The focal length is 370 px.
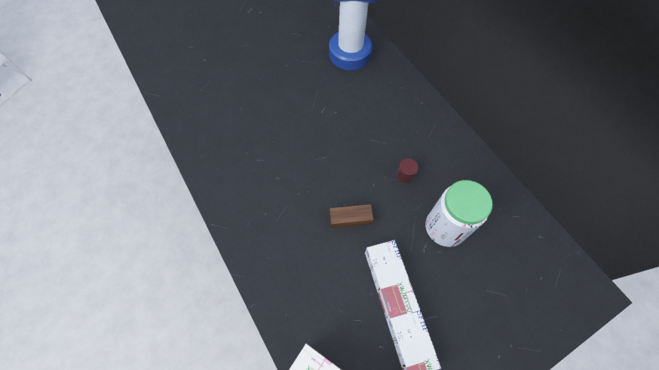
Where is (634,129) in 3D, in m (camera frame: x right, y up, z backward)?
(0.538, 0.097, -0.658)

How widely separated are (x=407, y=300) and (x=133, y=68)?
0.74 m

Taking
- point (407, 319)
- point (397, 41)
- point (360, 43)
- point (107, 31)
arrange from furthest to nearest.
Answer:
point (107, 31) → point (397, 41) → point (360, 43) → point (407, 319)

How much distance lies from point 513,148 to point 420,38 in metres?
0.40

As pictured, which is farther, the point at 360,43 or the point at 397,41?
the point at 397,41

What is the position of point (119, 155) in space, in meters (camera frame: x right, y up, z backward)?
(-0.969, 0.136, -1.722)

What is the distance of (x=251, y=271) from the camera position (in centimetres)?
63.1

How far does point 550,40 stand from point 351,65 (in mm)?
387

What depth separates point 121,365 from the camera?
4.420 ft

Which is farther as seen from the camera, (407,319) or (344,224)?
(344,224)

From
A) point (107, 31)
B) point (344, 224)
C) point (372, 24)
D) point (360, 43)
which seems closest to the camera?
point (344, 224)

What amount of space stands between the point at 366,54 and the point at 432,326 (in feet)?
1.81

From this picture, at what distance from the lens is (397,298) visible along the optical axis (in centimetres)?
58.0

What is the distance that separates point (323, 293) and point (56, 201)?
1550mm

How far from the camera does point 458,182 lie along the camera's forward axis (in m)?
0.57

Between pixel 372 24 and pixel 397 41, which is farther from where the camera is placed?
pixel 397 41

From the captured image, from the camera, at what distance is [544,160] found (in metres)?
0.87

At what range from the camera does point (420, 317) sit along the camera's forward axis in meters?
0.57

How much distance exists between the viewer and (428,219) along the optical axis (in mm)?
645

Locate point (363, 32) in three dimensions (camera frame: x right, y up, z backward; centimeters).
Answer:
(6.9, 31.2, -76.5)

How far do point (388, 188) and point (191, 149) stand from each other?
0.39 meters

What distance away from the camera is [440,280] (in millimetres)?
628

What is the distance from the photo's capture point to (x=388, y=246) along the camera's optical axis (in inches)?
24.21
